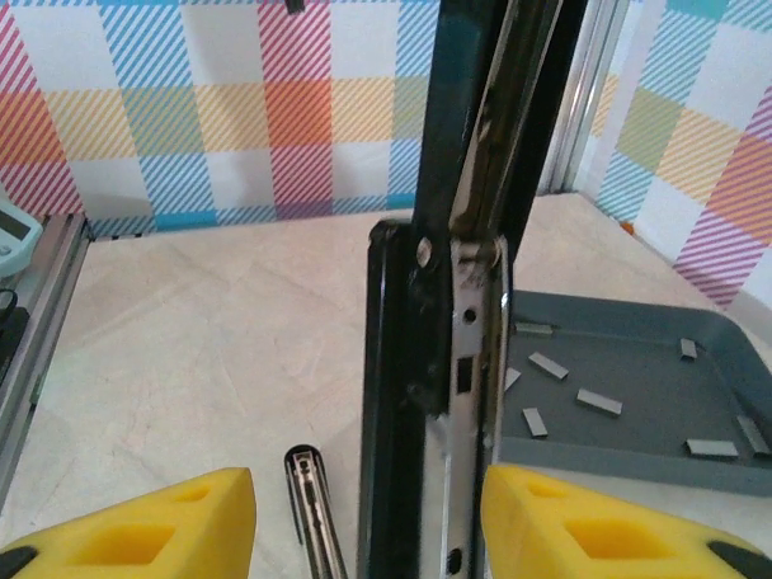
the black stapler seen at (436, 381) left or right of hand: Right.
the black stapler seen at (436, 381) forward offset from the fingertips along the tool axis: 3.3cm.
